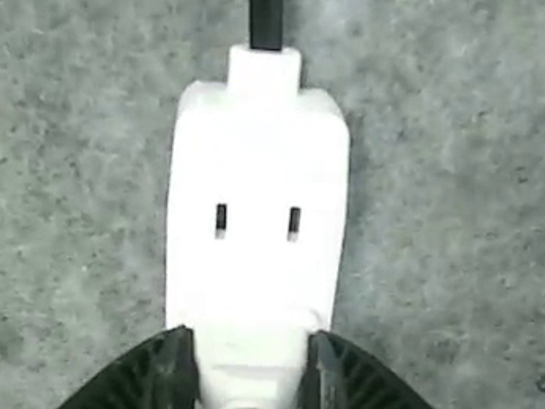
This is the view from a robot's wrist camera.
1. What is the Euclidean distance between the point at (335, 401) and the point at (133, 86), in inches? Answer in a sentence.
distance from the point at (335, 401) to the point at (133, 86) is roughly 2.6 inches
2. Find the distance between the white outlet socket located at (255, 225) and the camera. Give it in inches. Answer in a sentence.
The camera is separated from the white outlet socket located at (255, 225) by 5.0 inches.
3. How much more remote from the camera is the point at (439, 393) than the point at (133, 86), in inches? Answer in a sentence.
Seen from the camera, the point at (439, 393) lies further off than the point at (133, 86) by about 1.4 inches.
4. Range to the point at (201, 329), in inches? Answer in a sentence.
In camera coordinates, the point at (201, 329) has a depth of 5.1 inches.
5. Checking: how far is the point at (335, 401) from my camera right now, in inches? Answer in a sentence.
The camera sees the point at (335, 401) at a depth of 4.6 inches.
6. Tell me the distance between the camera and the point at (316, 403). Give it in inches. Answer in a sentence.
From where the picture was taken, the point at (316, 403) is about 4.8 inches away.
